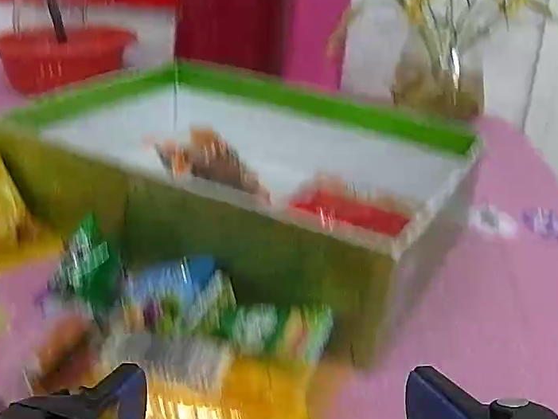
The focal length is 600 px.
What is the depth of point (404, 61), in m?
0.644
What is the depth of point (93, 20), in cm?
74.8
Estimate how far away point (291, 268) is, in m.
0.266
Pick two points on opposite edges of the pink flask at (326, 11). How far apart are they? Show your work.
Real size ≈ 5.8 cm
Opposite edges: (290, 6), (346, 14)
Size in pixels = √((346 − 290)² + (14 − 6)²) = 57 px
